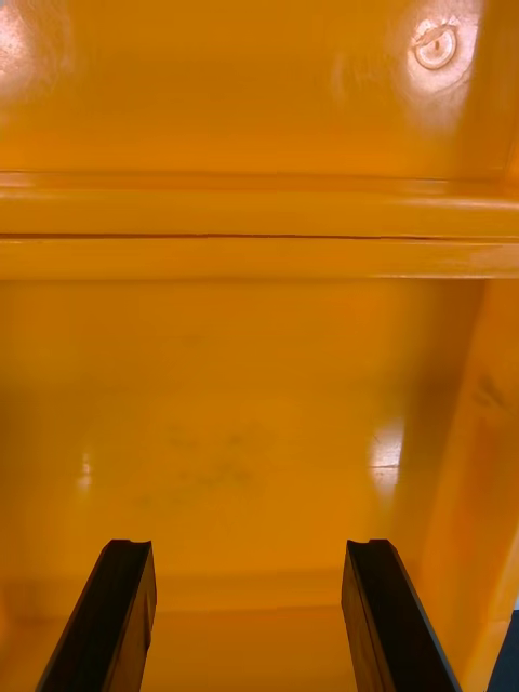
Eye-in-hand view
By what amount is the surface at <394, 481> deeper than the surface at <266, 238>? Give it in cm. Digits only.
13

I'm checking: the surface at <368, 255> further than 9 cm from the camera?
yes

the surface at <384, 201> vs the surface at <376, 373>, which is further away
surface at <376, 373>

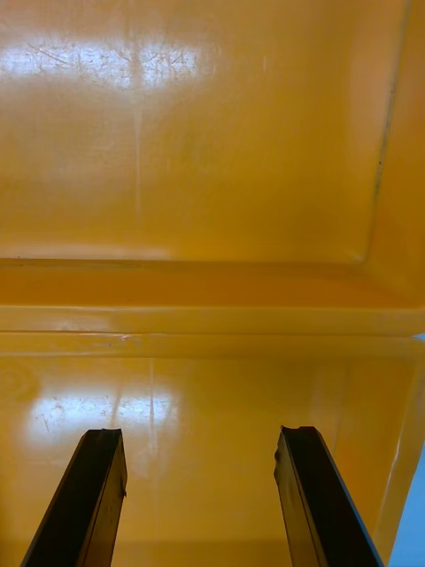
By what amount is the surface at <303, 381> deeper than the surface at <199, 176>? Give it in cm. Digits only.
5

I'm checking: the surface at <150, 433> further than 60 cm from the camera?
no

the surface at <398, 136> vs the surface at <13, 309>, which is further away
surface at <398, 136>

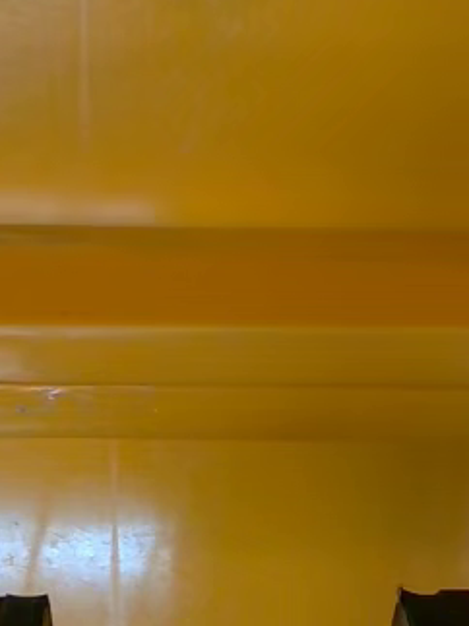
By what amount is the surface at <10, 532> deeper than the surface at <241, 136>? Give it in cm. Digits only.
5

I'm checking: the surface at <452, 84> further than 10 cm from the camera?
yes

the surface at <47, 254> vs the surface at <392, 574>, which is further away
surface at <392, 574>

